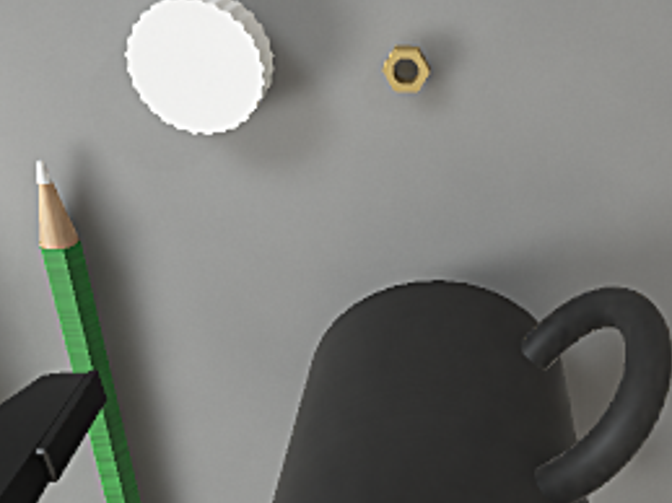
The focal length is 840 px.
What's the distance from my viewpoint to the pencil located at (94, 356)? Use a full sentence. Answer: Relative to the camera, the pencil located at (94, 356) sits at a depth of 9.7 in.
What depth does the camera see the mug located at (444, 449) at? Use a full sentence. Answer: Relative to the camera, the mug located at (444, 449) sits at a depth of 6.5 in.
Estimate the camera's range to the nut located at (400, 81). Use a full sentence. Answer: The nut located at (400, 81) lies at roughly 8.1 in from the camera.
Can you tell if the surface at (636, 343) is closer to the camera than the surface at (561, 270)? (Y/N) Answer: Y
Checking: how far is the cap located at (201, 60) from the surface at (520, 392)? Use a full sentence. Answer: The distance of the cap located at (201, 60) from the surface at (520, 392) is about 4.1 in.
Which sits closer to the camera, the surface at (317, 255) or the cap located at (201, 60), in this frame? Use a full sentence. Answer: Comparing how far the surface at (317, 255) and the cap located at (201, 60) are from the camera, the nearer is the cap located at (201, 60).
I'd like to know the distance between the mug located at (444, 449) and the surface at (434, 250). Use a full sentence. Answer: The straight-line distance between the mug located at (444, 449) and the surface at (434, 250) is 2.9 in.
